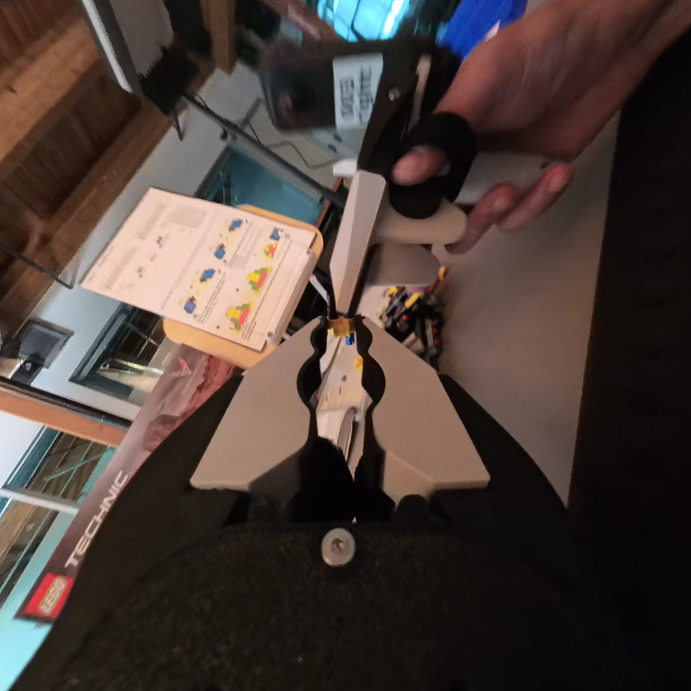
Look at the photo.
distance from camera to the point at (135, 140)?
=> about 3587 millimetres
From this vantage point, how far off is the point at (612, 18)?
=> about 128 millimetres
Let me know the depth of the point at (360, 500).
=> about 254 millimetres
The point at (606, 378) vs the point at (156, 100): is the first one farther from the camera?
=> no
